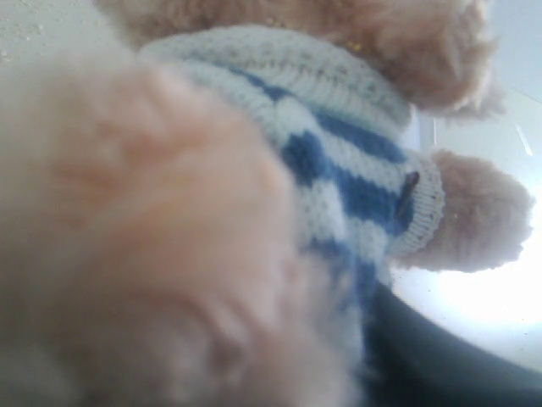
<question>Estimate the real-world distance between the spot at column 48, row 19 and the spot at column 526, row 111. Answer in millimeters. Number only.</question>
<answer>1169</answer>
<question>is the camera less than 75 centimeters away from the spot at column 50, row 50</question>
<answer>yes</answer>
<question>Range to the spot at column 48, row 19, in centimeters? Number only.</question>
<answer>33.1</answer>
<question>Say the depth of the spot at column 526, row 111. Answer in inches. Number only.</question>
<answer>44.2</answer>
